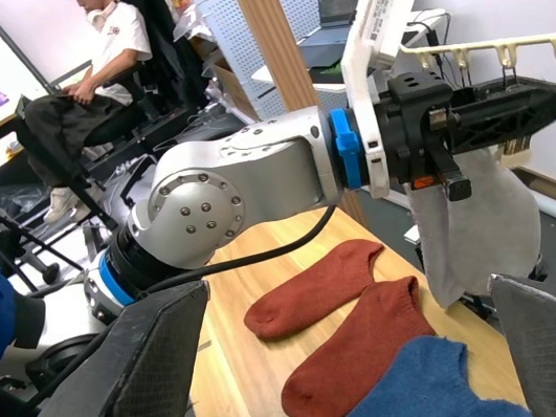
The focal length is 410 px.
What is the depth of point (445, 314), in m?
0.41
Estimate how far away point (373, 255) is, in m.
0.51
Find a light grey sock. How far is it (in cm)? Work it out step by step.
Pixel: (472, 234)
Edges: (420, 242), (536, 203)
Span in the image = √((536 - 420)² + (242 - 203)²) = 122 px
Physical span ≈ 9.8 cm
Depth = focal length × physical span / span in the image = 410 × 9.8 / 122 = 32.9 cm
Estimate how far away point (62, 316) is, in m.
0.28
